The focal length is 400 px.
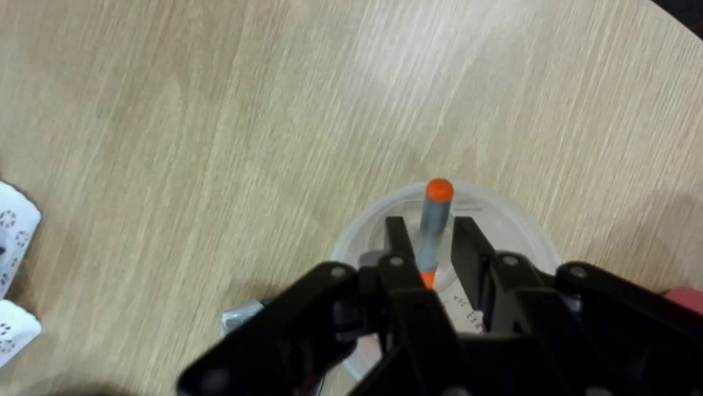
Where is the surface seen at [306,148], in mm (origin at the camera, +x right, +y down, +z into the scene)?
(-31, -33, 261)

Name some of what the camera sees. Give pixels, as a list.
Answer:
- clear plastic cup (518, 228)
- marker (434, 227)

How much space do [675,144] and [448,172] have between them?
0.143 metres

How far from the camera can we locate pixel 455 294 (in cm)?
24.2

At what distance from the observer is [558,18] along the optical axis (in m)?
0.252

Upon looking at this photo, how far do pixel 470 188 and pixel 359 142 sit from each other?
76 mm

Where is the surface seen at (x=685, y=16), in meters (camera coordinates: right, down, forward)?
(0.208, -0.115, 0.255)

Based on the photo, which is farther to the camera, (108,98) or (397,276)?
(108,98)

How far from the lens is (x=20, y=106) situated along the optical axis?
0.888 ft

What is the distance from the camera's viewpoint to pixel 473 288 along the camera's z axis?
0.459 feet

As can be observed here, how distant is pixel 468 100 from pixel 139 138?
216 millimetres

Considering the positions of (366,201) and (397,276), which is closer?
(397,276)

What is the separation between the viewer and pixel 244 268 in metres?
0.265

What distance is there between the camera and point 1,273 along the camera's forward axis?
0.269m

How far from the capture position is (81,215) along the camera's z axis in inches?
10.65

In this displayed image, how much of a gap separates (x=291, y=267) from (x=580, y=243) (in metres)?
0.186

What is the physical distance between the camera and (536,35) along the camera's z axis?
25.3cm
